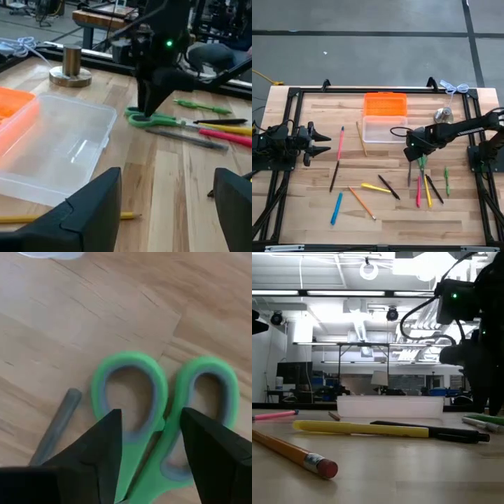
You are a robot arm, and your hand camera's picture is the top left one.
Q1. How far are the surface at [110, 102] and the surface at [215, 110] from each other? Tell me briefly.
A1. The surface at [215, 110] lies at a distance from the surface at [110, 102] of about 244 mm.

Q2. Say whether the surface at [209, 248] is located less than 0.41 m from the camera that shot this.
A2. yep

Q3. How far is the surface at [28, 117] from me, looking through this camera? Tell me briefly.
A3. The surface at [28, 117] sits 422 mm from the camera.

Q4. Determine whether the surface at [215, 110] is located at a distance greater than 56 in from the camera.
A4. nope

